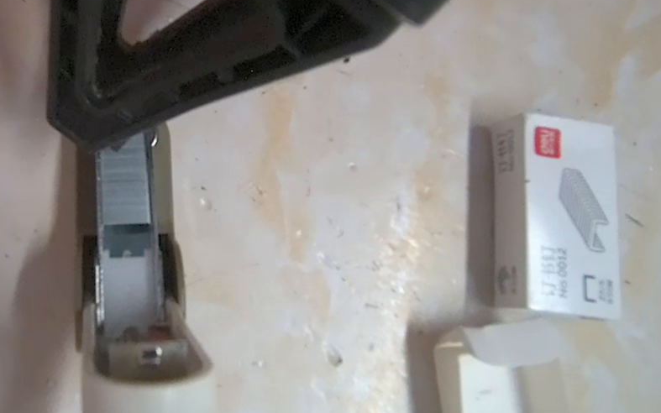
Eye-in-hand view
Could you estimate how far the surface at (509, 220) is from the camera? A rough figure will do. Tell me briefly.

The surface at (509, 220) appears at a camera distance of 19 centimetres.

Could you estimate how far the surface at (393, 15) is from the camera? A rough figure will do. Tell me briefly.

The surface at (393, 15) appears at a camera distance of 9 centimetres.

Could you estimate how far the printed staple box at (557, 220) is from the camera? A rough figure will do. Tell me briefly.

The printed staple box at (557, 220) appears at a camera distance of 19 centimetres.

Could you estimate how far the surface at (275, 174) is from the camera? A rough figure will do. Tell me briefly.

The surface at (275, 174) appears at a camera distance of 18 centimetres.

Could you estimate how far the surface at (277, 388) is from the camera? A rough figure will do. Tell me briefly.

The surface at (277, 388) appears at a camera distance of 17 centimetres.

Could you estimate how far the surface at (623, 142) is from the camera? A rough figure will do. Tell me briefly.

The surface at (623, 142) appears at a camera distance of 22 centimetres.

